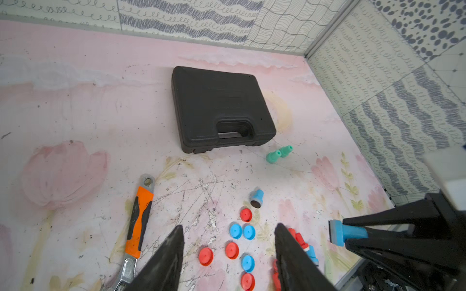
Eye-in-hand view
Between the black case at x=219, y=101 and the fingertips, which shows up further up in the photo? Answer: the black case at x=219, y=101
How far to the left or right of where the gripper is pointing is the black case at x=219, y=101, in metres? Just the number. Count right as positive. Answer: -0.024
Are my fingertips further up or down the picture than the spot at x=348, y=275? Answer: up
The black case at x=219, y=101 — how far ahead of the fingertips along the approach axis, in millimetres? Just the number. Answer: 311
